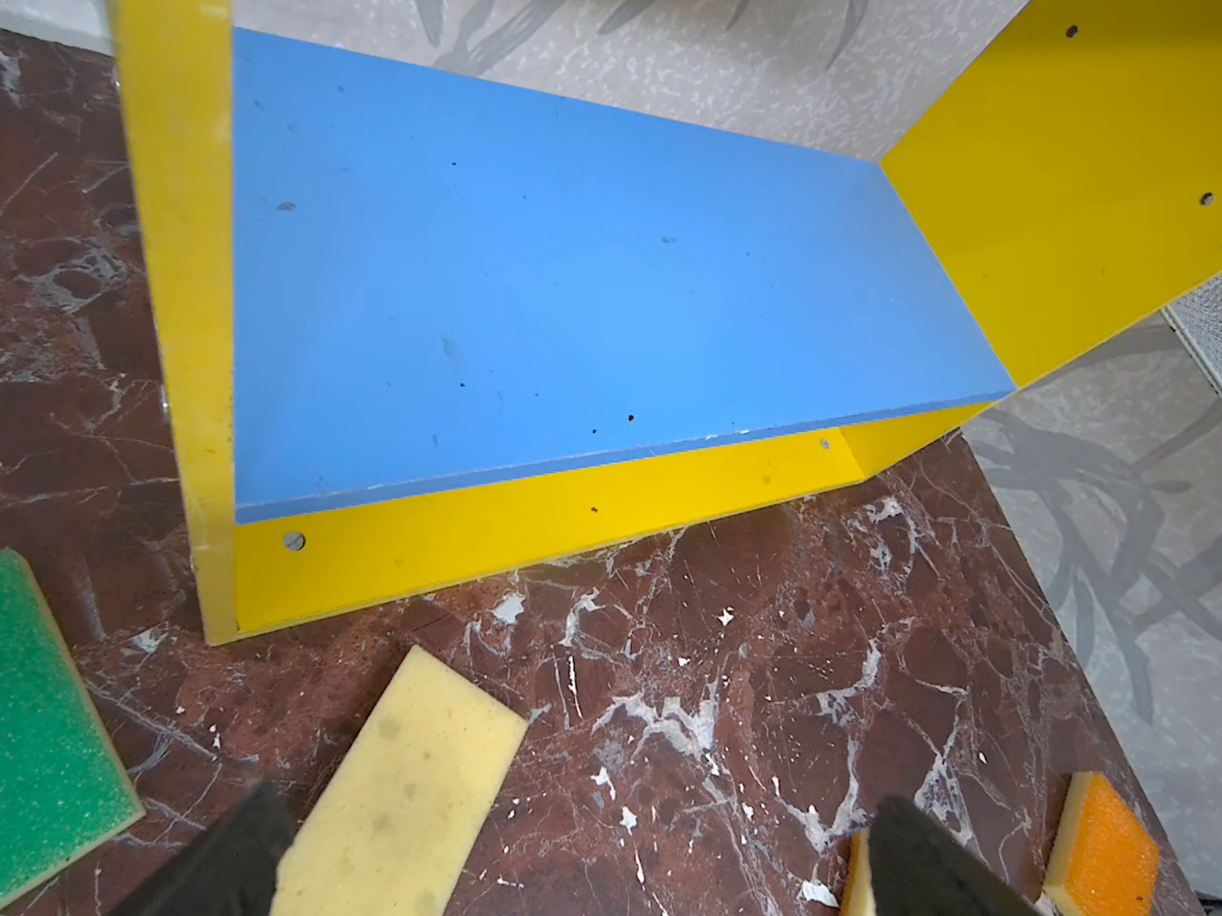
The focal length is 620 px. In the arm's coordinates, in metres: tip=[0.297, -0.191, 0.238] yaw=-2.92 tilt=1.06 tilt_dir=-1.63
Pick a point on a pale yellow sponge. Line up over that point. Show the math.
Pale yellow sponge: pixel (370, 867)
Spot straight below the gripper: (345, 864)
Gap right in the image ≈ 0.010 m
Gap up in the image ≈ -0.002 m
Image right, in the arm's axes = (cos(yaw), sin(yaw)) = (cos(-2.92), sin(-2.92)) = (-0.976, -0.220)
Image up, in the arm's axes = (-sin(yaw), cos(yaw)) = (0.220, -0.976)
Move = gap right × image right + gap up × image up = 0.010 × (-0.976, -0.220) + (-0.002) × (0.220, -0.976) = (-0.010, 0.000) m
Target = tip + move = (0.297, -0.191) + (-0.010, 0.000) = (0.287, -0.191) m
Distance to move = √((-0.010)² + 0.000²) = 0.010 m
Already lined up (within 0.02 m)? 0.010 < 0.02, so yes
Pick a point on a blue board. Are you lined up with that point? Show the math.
Blue board: pixel (535, 285)
Spot straight below the gripper: (345, 864)
Gap right in the image ≈ 0.026 m
Gap up in the image ≈ 0.201 m
Image right, in the arm's axes = (cos(yaw), sin(yaw)) = (cos(-2.92), sin(-2.92)) = (-0.976, -0.220)
Image up, in the arm's axes = (-sin(yaw), cos(yaw)) = (0.220, -0.976)
Move = gap right × image right + gap up × image up = 0.026 × (-0.976, -0.220) + 0.201 × (0.220, -0.976) = (0.019, -0.202) m
Target = tip + move = (0.297, -0.191) + (0.019, -0.202) = (0.316, -0.393) m
Distance to move = √(0.019² + (-0.202)²) = 0.203 m
Lined up (within 0.02 m)? 0.203 ≥ 0.02, so no
